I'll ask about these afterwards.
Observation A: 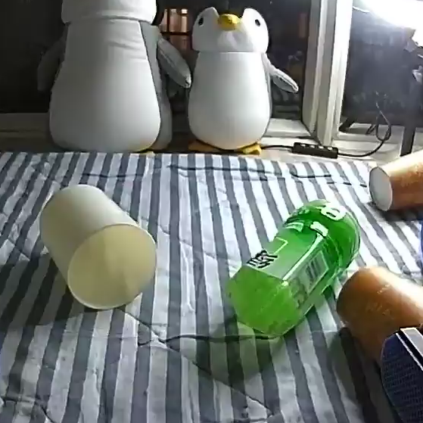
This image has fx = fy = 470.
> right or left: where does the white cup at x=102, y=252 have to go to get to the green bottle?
Right
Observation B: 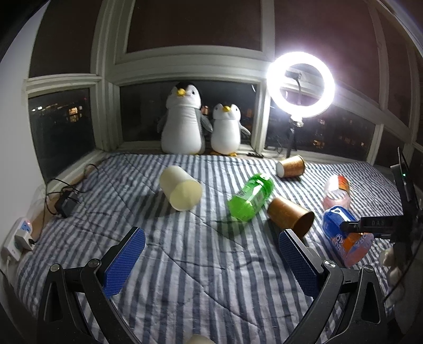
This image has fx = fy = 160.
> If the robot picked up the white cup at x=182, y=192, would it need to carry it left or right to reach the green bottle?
Right
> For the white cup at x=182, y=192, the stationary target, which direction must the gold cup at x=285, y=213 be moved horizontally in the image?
Left
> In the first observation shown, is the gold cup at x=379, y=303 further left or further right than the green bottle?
Right
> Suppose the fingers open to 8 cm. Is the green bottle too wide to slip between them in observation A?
No
